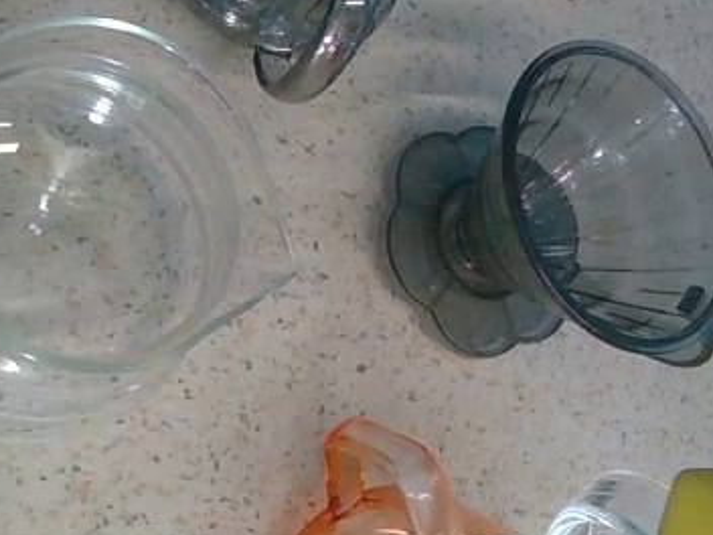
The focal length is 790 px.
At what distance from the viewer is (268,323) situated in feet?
0.92

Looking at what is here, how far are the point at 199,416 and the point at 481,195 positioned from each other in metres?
0.12

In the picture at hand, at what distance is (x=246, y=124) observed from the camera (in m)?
0.29

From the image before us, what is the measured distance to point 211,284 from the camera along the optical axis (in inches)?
10.67

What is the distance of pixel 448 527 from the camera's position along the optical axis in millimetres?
217

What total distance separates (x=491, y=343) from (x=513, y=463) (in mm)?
50

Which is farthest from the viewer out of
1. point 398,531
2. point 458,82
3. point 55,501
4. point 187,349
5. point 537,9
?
point 537,9

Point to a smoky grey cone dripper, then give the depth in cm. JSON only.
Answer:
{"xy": [614, 211], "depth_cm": 31.6}

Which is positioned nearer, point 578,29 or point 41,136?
point 41,136

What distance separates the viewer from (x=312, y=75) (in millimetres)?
240

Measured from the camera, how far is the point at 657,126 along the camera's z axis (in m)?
0.30

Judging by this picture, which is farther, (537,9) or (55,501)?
(537,9)

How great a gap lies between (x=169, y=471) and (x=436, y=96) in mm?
192

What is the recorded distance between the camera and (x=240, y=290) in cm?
27.5

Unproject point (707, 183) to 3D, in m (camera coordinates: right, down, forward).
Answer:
(0.125, -0.031, 0.298)

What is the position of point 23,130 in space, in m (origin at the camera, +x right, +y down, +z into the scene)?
(-0.109, -0.045, 0.245)

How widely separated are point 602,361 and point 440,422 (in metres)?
0.09

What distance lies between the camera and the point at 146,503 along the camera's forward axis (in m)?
0.25

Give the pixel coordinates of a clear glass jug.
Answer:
[47,221]
